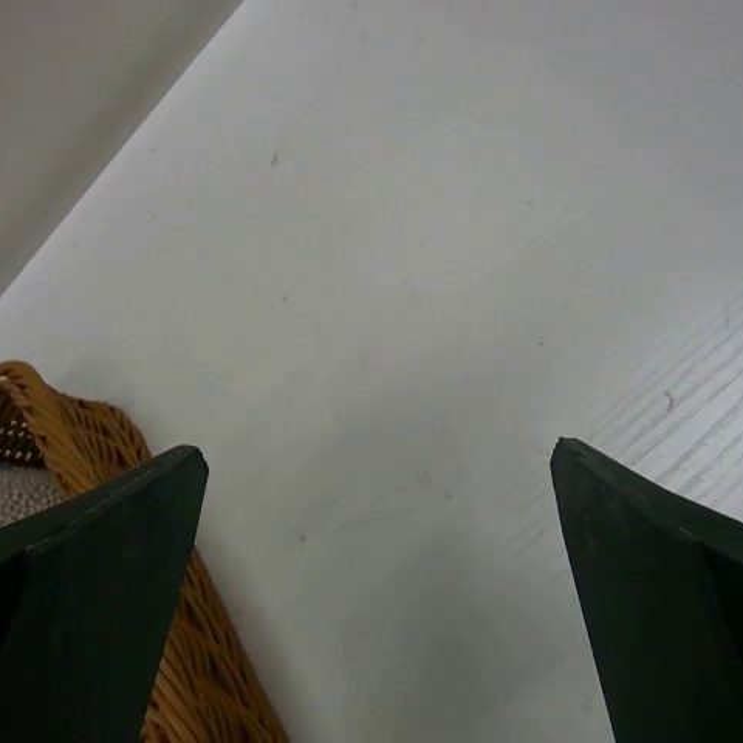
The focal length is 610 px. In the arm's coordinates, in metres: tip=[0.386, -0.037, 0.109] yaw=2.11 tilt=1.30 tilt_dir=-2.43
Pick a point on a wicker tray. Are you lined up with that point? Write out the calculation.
Wicker tray: at (8, 406)
Spot straight below the gripper: (509, 507)
Gap right in the image ≈ -0.245 m
Gap up in the image ≈ 0.066 m
Image right, in the arm's axes = (cos(yaw), sin(yaw)) = (cos(2.11), sin(2.11)) = (-0.513, 0.858)
Image up, in the arm's axes = (-sin(yaw), cos(yaw)) = (-0.858, -0.513)
Move = gap right · image right + gap up · image up = -0.245 · (-0.513, 0.858) + 0.066 · (-0.858, -0.513) = (0.069, -0.244) m
New position = tip + move = (0.386, -0.037) + (0.069, -0.244) = (0.455, -0.281) m
Length of the move = √(0.069² + (-0.244)²) = 0.254 m
Lined up (within 0.02 m)? 0.254 ≥ 0.02, so no
